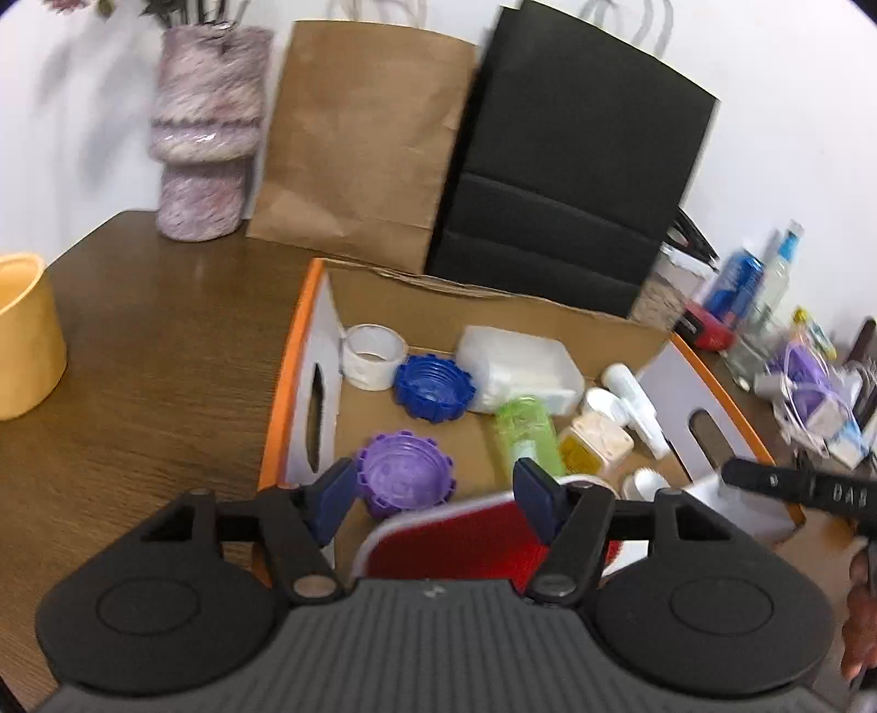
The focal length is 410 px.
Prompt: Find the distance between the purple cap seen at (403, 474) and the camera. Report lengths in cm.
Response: It's about 21.1 cm away.

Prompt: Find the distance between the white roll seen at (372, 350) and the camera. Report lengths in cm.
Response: It's about 28.6 cm away.

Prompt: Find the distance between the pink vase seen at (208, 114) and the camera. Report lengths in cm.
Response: It's about 29.2 cm away.

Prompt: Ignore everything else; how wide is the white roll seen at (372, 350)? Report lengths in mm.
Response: It measures about 40 mm.

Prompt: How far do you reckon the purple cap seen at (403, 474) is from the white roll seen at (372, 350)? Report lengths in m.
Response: I'd say 0.105 m.

